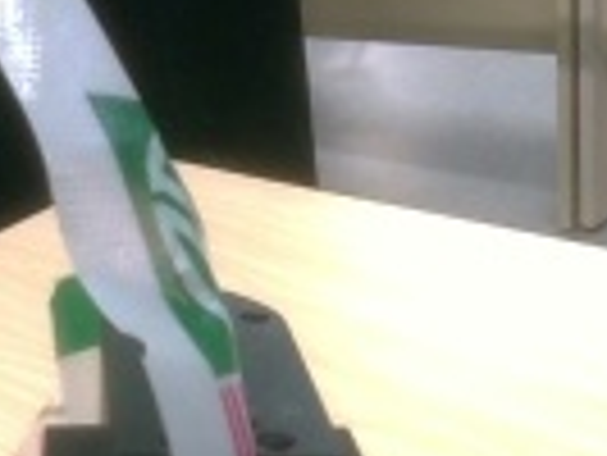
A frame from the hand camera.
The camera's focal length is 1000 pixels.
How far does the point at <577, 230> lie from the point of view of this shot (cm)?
196.4
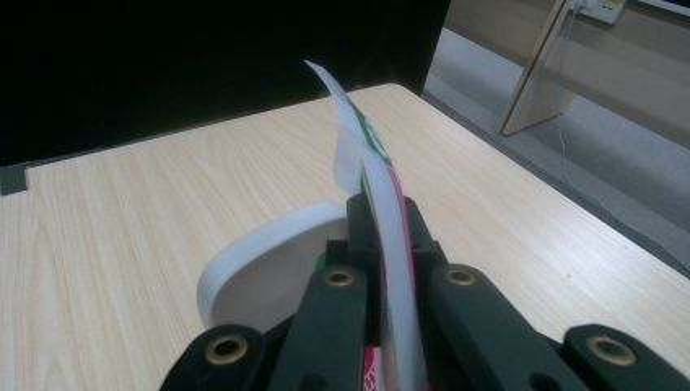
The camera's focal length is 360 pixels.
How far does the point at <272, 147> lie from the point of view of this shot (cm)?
45.3
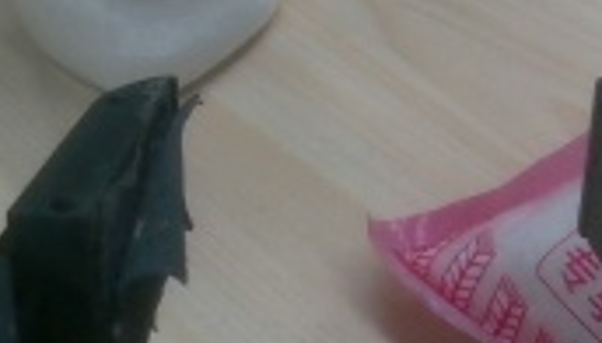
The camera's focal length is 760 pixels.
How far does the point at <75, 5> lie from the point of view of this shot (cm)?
21.0
